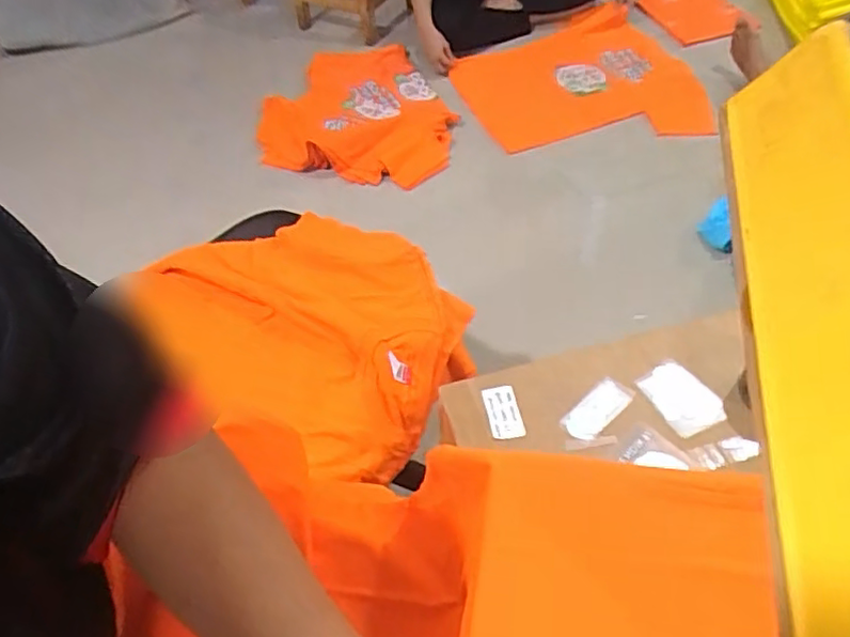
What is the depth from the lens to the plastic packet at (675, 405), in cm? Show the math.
Opposite edges: (656, 366), (708, 429)
Physical span parallel to the image plane ≈ 8.6 cm
Span in the image = √((708 - 656)² + (429 - 366)²) = 82 px
Focal length ≈ 660 px
Depth = focal length · physical span / span in the image = 660 · 8.6 / 82 = 69.2 cm
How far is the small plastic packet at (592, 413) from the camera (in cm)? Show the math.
Opposite edges: (571, 437), (623, 385)
Physical span parallel to the image plane ≈ 7.7 cm
Span in the image = √((623 - 571)² + (437 - 385)²) = 74 px
Depth = focal length · physical span / span in the image = 660 · 7.7 / 74 = 68.7 cm
